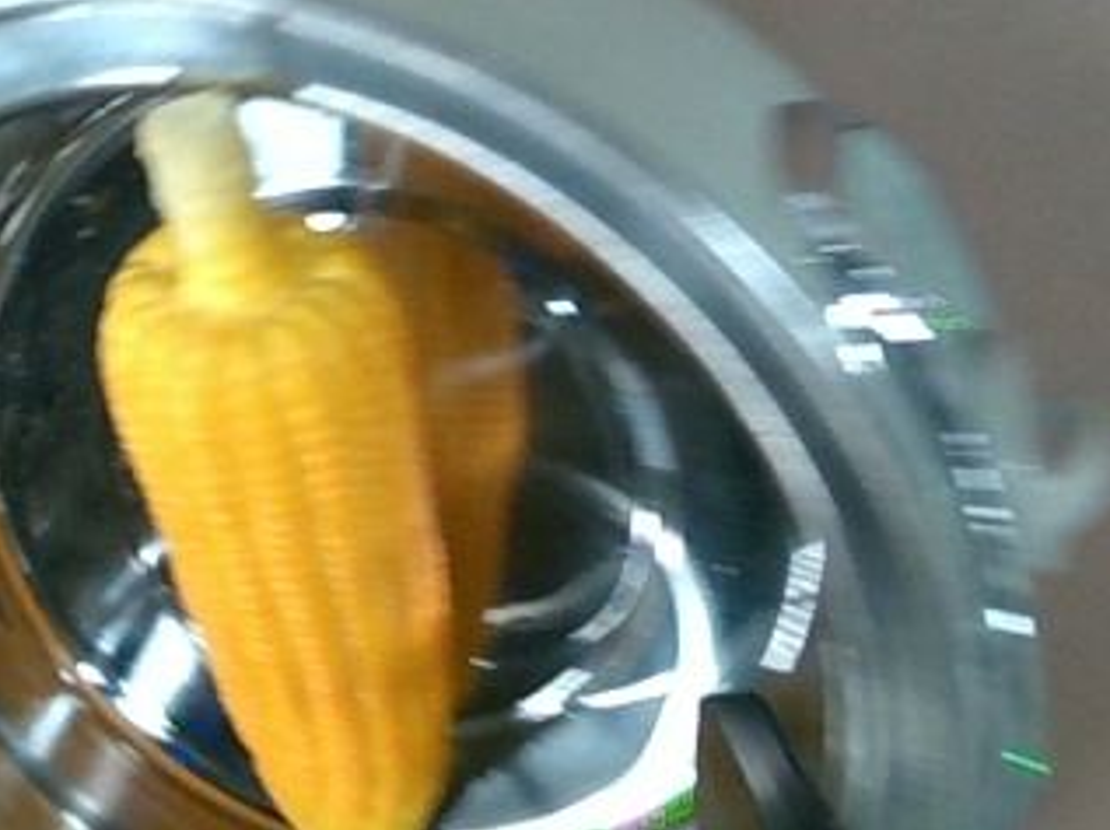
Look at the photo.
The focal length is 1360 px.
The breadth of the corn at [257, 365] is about 5.0 centimeters.
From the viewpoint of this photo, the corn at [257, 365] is 22.2 centimeters away.
